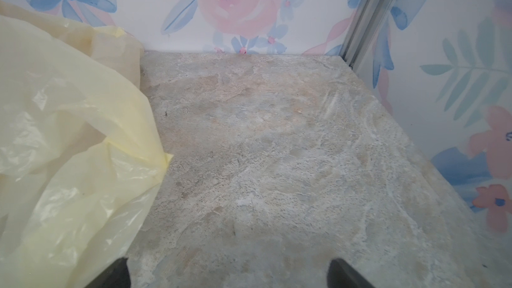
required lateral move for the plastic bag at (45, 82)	left
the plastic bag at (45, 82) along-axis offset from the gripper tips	2.3 in
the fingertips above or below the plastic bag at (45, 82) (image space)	below
